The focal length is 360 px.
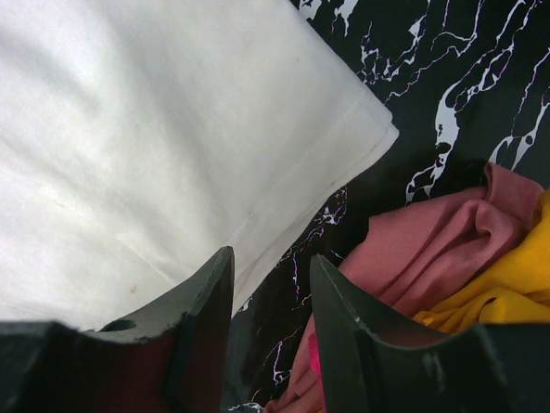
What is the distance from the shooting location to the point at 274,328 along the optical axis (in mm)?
230

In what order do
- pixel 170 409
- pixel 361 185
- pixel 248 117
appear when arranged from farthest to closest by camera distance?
pixel 361 185, pixel 248 117, pixel 170 409

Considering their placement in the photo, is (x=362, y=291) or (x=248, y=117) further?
(x=248, y=117)

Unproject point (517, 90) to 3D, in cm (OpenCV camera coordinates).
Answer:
(13.6, -6.5, 20.3)

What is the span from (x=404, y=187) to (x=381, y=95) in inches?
2.26

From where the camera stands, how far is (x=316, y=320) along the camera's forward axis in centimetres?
12.7

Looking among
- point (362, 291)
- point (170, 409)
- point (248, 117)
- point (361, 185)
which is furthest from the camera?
point (361, 185)

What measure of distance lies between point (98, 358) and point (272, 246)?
15.5cm

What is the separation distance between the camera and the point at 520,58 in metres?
0.20

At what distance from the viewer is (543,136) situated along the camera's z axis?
22.3cm

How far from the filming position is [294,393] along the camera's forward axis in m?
0.24

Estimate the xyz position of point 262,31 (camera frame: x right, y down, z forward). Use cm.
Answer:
(-0.5, -7.3, 15.1)

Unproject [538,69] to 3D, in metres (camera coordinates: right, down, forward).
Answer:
(0.146, -0.076, 0.201)

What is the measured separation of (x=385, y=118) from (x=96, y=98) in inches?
4.77

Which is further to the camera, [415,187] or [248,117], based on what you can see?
[415,187]

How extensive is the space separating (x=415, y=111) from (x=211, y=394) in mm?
165

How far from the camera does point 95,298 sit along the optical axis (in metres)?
0.18

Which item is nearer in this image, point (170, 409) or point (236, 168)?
point (170, 409)

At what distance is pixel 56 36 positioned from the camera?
0.428 ft

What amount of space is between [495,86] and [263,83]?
0.13 m

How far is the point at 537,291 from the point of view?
0.605 ft

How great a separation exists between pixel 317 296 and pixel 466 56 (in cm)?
14.9

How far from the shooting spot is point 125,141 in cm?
15.1
